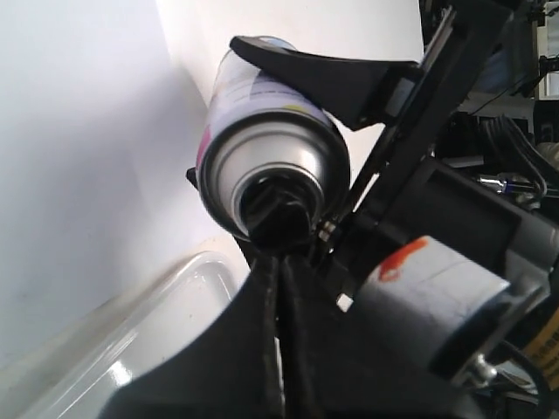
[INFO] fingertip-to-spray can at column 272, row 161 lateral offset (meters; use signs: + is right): -0.003
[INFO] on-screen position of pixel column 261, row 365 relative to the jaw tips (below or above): below
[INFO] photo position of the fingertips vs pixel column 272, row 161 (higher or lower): lower
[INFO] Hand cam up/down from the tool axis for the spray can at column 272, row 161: up
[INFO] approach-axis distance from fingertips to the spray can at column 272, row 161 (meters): 0.028
